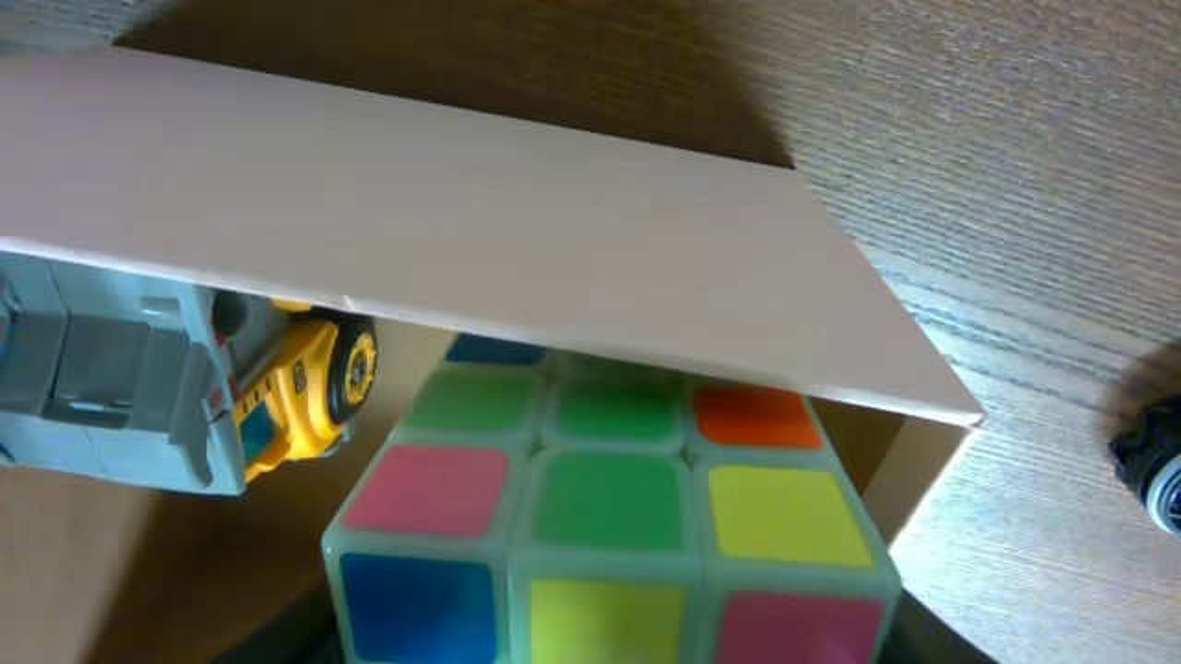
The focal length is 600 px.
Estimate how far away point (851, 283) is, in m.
0.099
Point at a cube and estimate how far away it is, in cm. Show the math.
Pixel: (604, 569)
Endpoints: (513, 557), (698, 557)
Size in the image = 698 - 513 = 185 px
True size ≈ 2.0 cm
Distance = focal length × true size / size in the image = 600 × 2.0 / 185 = 6.5 cm
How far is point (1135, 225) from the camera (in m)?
0.164
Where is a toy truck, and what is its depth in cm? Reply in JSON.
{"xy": [181, 384], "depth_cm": 11.9}
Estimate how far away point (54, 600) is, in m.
0.168
